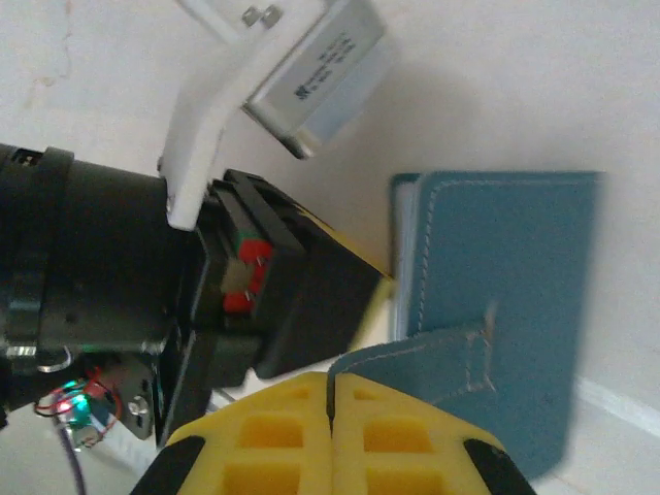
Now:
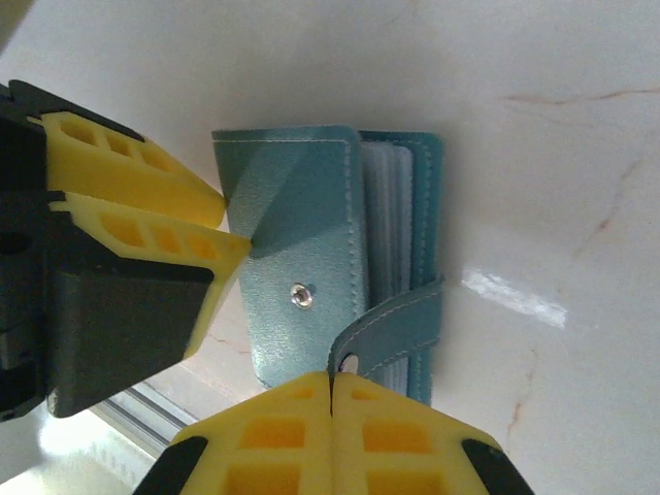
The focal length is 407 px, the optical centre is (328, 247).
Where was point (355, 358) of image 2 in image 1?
moved
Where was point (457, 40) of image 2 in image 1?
out of view
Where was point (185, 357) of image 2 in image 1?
moved
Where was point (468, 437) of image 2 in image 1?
on the gripper
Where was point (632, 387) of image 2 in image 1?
out of view
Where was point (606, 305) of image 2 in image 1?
out of view
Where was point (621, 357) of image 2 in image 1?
out of view
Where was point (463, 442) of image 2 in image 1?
on the gripper
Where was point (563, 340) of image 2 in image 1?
out of view
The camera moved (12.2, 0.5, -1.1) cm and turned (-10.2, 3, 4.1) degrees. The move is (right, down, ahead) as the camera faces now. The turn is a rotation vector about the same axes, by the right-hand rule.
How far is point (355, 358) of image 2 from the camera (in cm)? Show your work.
In image 1: it moved, so can't triangulate
Depth ≈ 10.3 cm
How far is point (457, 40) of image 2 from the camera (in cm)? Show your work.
In image 1: out of view, so can't triangulate
Depth ≈ 11.2 cm
